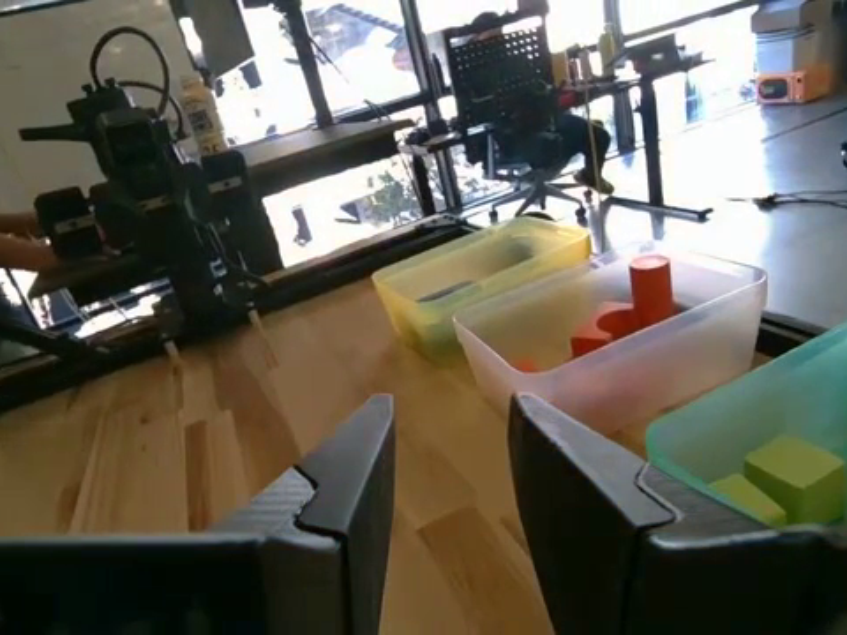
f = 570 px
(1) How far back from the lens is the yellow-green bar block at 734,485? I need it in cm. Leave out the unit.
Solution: 26.6
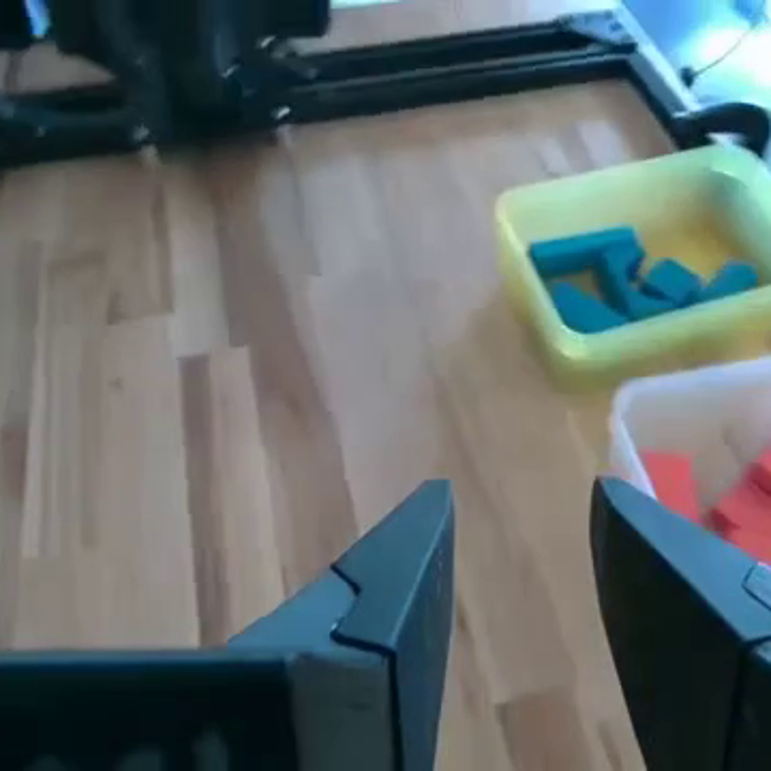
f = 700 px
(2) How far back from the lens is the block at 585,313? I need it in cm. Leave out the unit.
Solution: 43.3
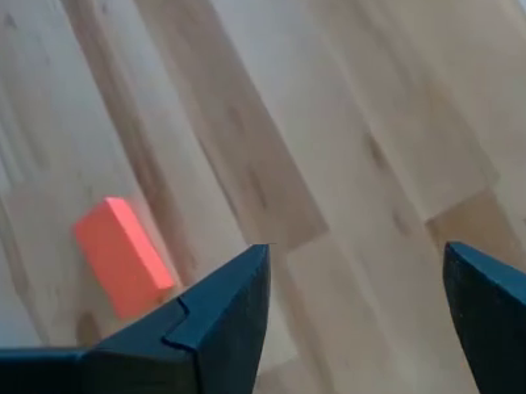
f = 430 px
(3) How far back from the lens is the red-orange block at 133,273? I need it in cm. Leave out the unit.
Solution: 22.6
